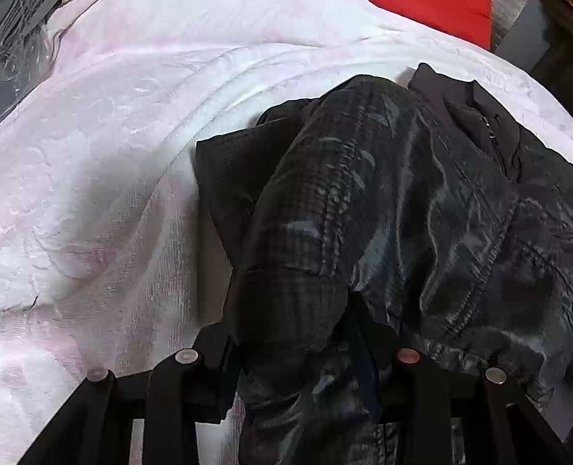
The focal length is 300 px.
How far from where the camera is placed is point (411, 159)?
13.7 cm

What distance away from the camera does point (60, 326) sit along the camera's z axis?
5.73 inches

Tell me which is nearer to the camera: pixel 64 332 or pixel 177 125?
pixel 64 332

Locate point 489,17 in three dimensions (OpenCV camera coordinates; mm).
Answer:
(502, -531, 470)

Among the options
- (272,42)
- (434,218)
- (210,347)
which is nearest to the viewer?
(210,347)

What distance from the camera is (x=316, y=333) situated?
9.0cm

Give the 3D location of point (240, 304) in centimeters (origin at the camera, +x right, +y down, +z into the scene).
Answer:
(-1.5, 2.3, 9.3)

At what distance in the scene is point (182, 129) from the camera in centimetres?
22.1

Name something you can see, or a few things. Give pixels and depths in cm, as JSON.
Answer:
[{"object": "pale pink-white cover", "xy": [65, 200], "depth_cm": 18.8}, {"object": "black quilted puffer jacket", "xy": [431, 229], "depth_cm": 13.6}]

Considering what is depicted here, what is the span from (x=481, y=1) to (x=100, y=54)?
813 mm

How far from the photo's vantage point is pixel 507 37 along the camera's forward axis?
622mm

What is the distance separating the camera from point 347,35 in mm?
341

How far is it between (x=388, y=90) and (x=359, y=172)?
6.2cm

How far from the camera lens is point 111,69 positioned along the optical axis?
28.2 centimetres

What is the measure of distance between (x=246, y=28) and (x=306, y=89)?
0.146 meters

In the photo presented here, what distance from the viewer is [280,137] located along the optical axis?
17.1cm

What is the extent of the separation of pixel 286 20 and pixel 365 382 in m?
0.397

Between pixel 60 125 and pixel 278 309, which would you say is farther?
pixel 60 125
